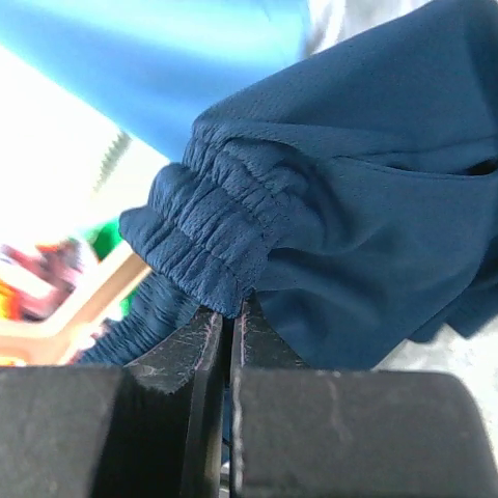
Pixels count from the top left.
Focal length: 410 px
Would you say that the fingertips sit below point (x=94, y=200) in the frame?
yes
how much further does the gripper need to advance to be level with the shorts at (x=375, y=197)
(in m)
0.045
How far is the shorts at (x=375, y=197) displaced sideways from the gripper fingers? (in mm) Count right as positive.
+58
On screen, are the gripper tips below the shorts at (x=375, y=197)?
yes
